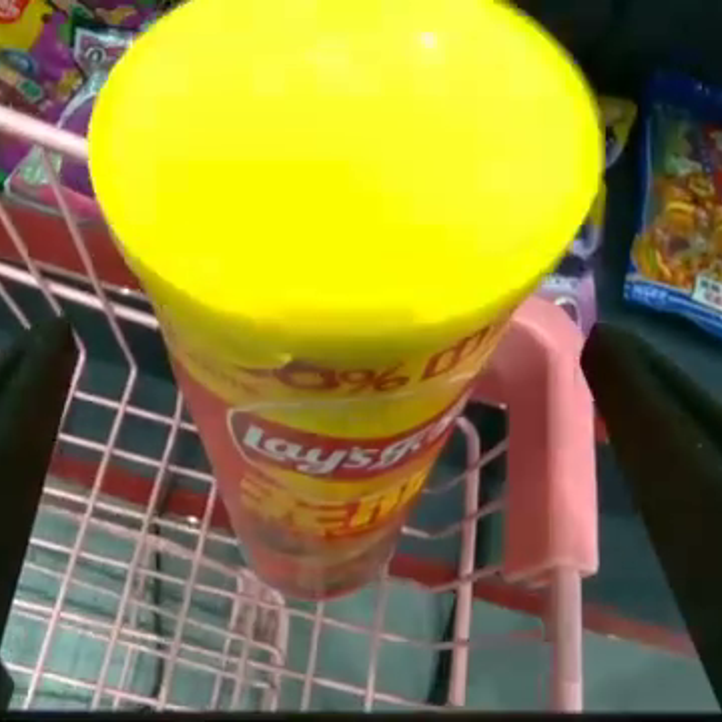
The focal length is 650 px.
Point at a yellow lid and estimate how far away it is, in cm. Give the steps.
Location: (345, 143)
Edges: (91, 169), (600, 169)
Size in pixels = 600 - 91 = 509 px
Physical size: about 6.8 cm
Depth = focal length * physical size / size in pixels = 650 * 6.8 / 509 = 8.7 cm
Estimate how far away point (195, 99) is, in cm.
8.8
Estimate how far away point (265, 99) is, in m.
0.087
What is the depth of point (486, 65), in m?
0.089
